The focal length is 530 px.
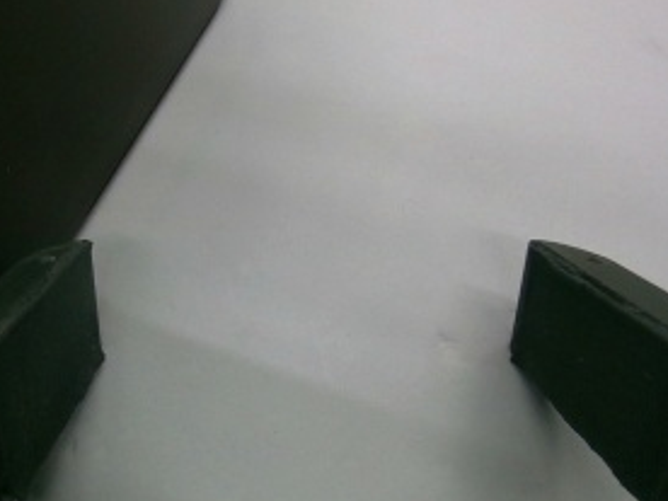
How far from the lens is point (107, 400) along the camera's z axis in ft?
0.426

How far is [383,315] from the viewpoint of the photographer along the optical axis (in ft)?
0.480

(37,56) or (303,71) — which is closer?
(37,56)

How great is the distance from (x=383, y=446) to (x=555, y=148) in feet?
0.355

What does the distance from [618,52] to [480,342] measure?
0.407ft

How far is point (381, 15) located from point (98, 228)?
5.15 inches

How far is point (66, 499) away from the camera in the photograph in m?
0.119

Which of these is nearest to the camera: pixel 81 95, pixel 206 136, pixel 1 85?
pixel 1 85

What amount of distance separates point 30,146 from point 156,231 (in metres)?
0.045

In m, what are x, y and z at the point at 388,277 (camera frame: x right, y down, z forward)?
(0.015, 0.007, 0.152)

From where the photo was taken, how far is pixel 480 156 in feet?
0.568

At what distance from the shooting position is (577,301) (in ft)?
0.299

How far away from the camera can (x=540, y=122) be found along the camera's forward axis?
18.1 cm

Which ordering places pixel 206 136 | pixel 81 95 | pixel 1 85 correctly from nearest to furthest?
1. pixel 1 85
2. pixel 81 95
3. pixel 206 136

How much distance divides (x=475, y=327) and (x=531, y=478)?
0.122ft

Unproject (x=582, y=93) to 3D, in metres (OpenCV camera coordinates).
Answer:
(0.082, -0.053, 0.188)

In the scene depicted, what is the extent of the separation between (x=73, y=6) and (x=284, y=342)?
0.100m

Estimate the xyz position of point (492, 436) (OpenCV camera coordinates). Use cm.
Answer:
(3.8, 4.5, 13.5)

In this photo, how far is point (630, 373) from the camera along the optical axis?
81 millimetres

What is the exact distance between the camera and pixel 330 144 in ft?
0.564

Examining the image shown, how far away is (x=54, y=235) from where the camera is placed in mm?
128

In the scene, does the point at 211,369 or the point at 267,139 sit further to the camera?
the point at 267,139
